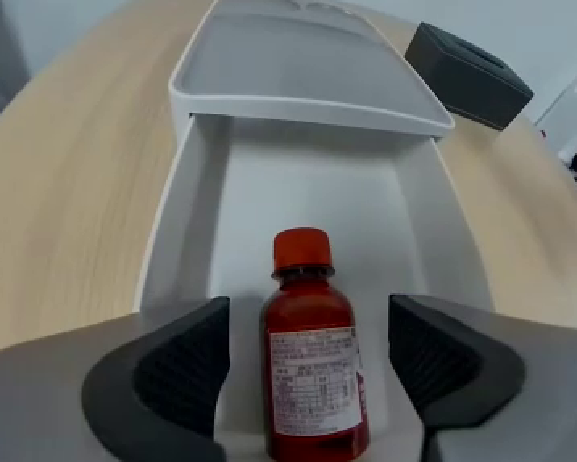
Distance from camera to the small bottle located at (x=313, y=379): does it exceed 4 cm? Answer: Yes
Camera-to-pixel (x=521, y=173) range in cm? A rough figure will do. Number only. Answer: 28
So how far away from us is pixel (x=276, y=52) in this picture in cm? A rough figure will do. Number only. Answer: 14
I'd like to know which is nearer the camera: pixel (x=170, y=253) or pixel (x=366, y=2). Answer: pixel (x=170, y=253)
So how far away from us is the white box located at (x=194, y=208) in this picture in cm? A rough figure will do. Number only. Answer: 14
depth from camera for pixel (x=537, y=216)
Give it in cm. A rough figure will do. Number only. Answer: 24
